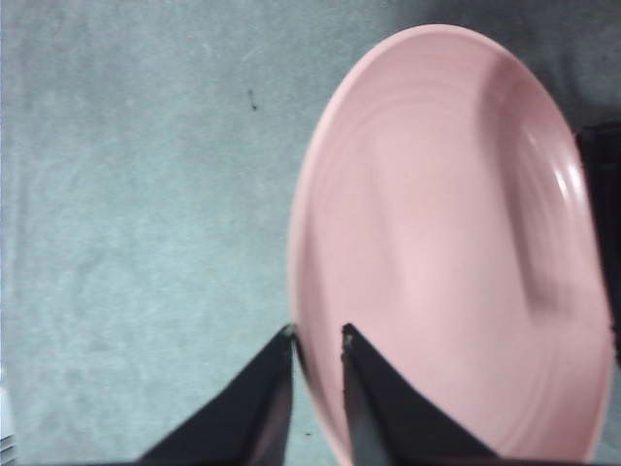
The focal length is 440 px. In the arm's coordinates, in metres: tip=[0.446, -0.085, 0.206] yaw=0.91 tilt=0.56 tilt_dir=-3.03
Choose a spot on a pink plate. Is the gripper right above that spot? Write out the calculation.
Pink plate: pixel (442, 238)
Spot straight below the gripper: (321, 339)
Error right in the image ≈ 0.022 m
Error up in the image ≈ 0.030 m
Image right, in the arm's axes = (cos(yaw), sin(yaw)) = (cos(0.91), sin(0.91)) = (0.614, 0.790)
Image up, in the arm's axes = (-sin(yaw), cos(yaw)) = (-0.790, 0.614)
Move = error right × image right + error up × image up = 0.022 × (0.614, 0.790) + 0.030 × (-0.790, 0.614) = (-0.010, 0.036) m
Target = tip + move = (0.446, -0.085) + (-0.010, 0.036) = (0.436, -0.049) m
Distance to move = √((-0.010)² + 0.036²) = 0.037 m
Lined up (within 0.02 m)? 0.037 ≥ 0.02, so no
